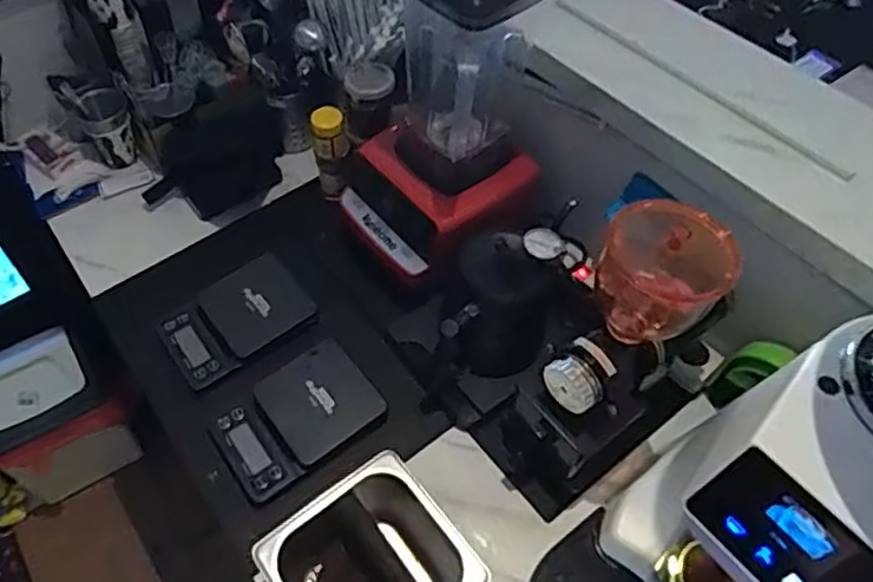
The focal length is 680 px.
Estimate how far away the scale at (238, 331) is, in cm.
92.6
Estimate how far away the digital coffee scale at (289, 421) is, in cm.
83.1
